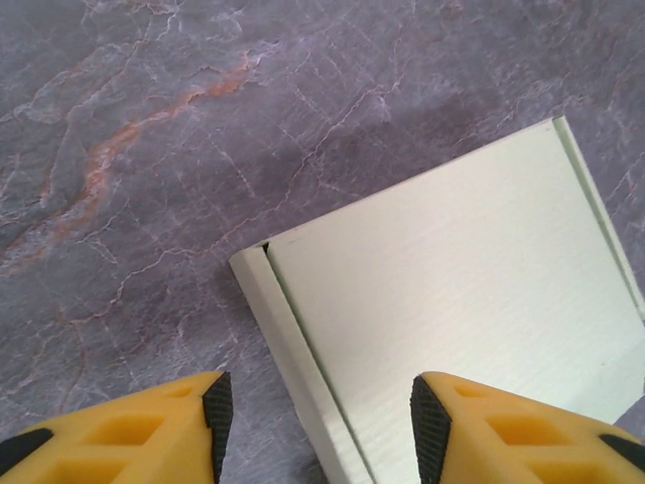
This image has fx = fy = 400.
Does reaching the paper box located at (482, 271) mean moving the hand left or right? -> right
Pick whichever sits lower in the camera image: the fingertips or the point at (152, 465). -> the point at (152, 465)
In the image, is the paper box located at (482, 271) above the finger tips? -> yes
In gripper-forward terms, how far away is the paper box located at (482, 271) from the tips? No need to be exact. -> ~6 cm
